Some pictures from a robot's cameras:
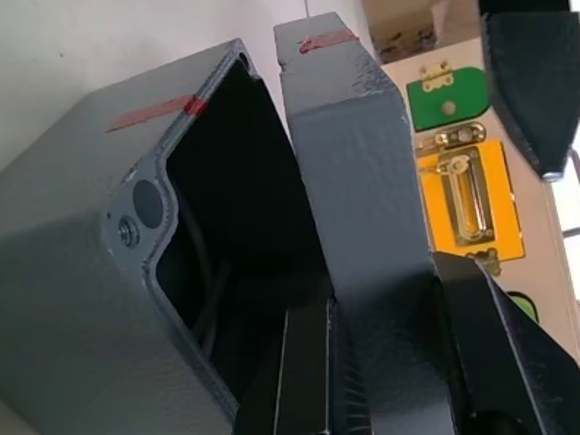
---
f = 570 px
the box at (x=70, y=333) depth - 8.4 centimetres
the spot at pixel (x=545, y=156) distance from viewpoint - 16.0 centimetres
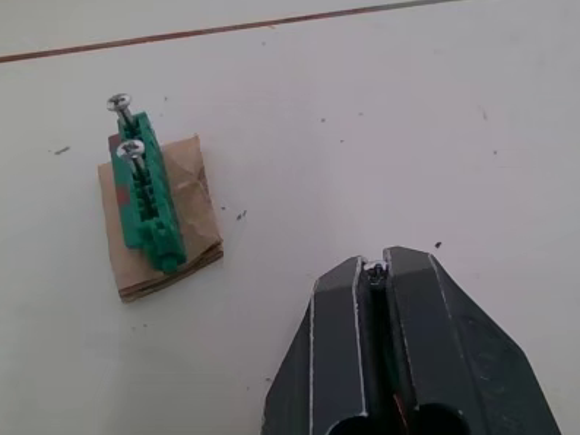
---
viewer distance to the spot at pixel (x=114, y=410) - 10.3 centimetres
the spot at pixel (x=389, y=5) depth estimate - 19.0 centimetres
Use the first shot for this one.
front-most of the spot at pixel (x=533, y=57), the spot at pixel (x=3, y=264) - the spot at pixel (x=3, y=264)
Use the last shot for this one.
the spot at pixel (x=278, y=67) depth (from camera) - 16.7 centimetres
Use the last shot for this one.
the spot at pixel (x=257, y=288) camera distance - 11.8 centimetres
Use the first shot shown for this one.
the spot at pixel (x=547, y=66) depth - 16.9 centimetres
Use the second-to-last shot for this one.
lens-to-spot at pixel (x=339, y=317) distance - 8.8 centimetres
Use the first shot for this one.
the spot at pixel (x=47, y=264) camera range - 7.7 centimetres
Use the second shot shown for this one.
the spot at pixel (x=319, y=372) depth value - 6.9 centimetres
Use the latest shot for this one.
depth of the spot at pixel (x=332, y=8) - 18.9 centimetres
